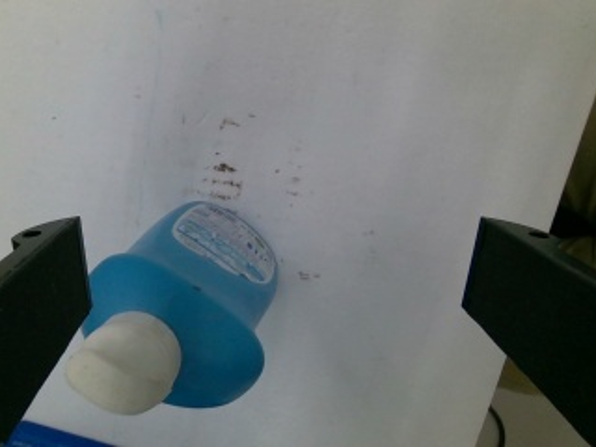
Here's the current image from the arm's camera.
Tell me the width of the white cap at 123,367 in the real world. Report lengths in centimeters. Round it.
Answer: 3 cm
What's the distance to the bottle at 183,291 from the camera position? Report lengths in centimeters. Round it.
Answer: 16 cm
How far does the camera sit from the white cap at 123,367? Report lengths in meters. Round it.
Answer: 0.12 m
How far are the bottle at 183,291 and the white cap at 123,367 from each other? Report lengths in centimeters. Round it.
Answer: 4 cm
